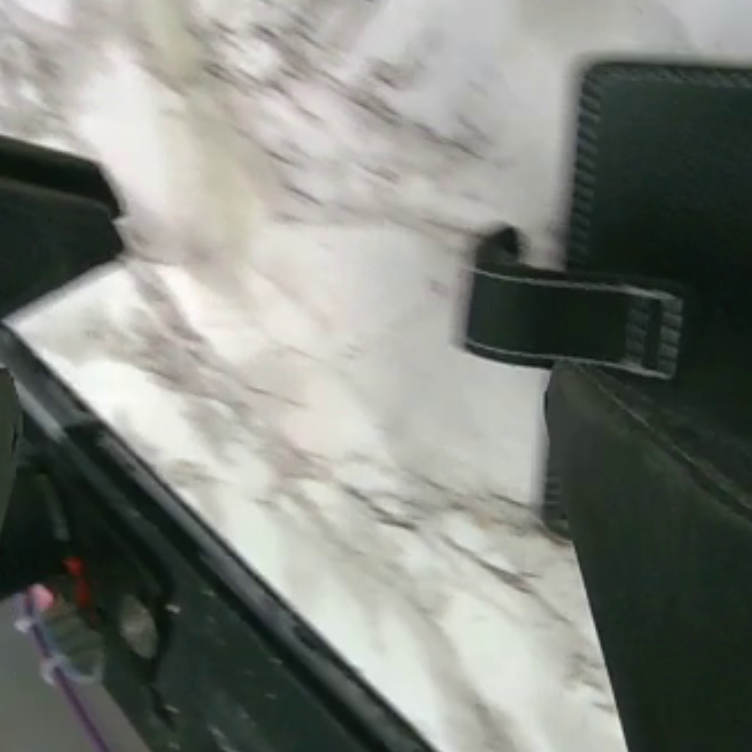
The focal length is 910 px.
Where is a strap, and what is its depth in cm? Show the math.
Location: (532, 318)
Endpoints: (469, 291), (682, 316)
Size in the image = sqrt((682 - 469)**2 + (316 - 291)**2) = 214 px
Actual size ~ 4.1 cm
Depth = focal length * actual size / size in the image = 910 * 4.1 / 214 = 17.4 cm
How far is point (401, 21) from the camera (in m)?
0.250
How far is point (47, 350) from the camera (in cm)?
46.2
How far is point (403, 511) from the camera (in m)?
0.284
